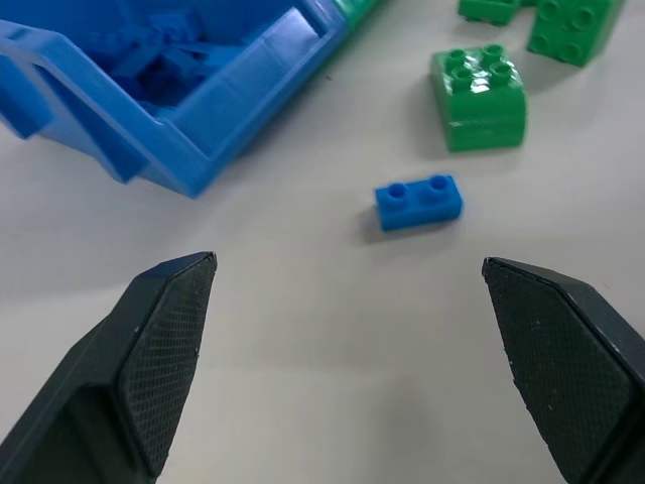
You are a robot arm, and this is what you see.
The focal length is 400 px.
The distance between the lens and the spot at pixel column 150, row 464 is 2.6 in.
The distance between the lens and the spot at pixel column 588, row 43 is 7.4 in.
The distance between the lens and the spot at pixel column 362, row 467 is 4.2 in.
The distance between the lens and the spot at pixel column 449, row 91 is 6.8 in.
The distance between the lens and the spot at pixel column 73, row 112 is 6.2 in.
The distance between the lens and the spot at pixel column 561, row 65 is 8.0 in.
